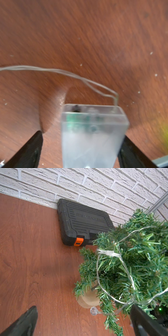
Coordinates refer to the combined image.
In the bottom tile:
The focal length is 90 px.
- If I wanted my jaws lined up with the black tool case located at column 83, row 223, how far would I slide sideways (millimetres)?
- 6 mm to the left
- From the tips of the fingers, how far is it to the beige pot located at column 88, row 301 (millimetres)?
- 250 mm
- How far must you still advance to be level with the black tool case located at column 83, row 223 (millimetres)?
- 449 mm
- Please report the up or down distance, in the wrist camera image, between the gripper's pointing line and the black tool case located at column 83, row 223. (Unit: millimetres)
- 2 mm up
